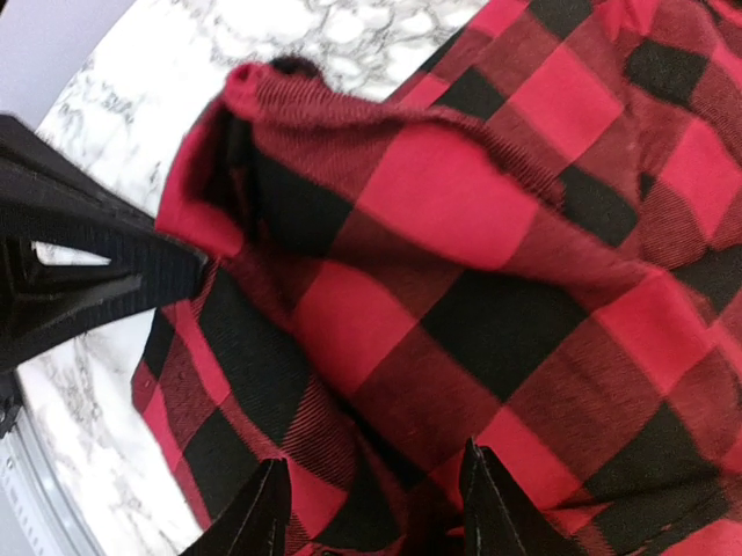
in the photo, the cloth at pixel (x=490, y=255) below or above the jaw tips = above
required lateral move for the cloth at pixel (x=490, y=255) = right
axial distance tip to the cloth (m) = 0.030
